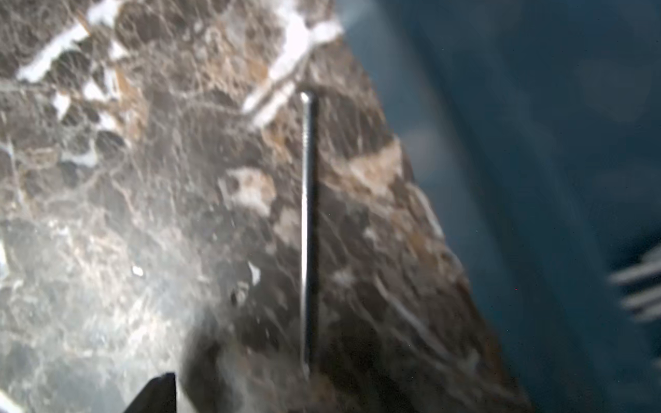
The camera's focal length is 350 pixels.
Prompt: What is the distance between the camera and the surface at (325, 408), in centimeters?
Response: 10.4 cm

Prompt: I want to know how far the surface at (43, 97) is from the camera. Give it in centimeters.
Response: 9.1 cm

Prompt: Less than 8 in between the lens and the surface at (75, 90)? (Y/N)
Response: Y

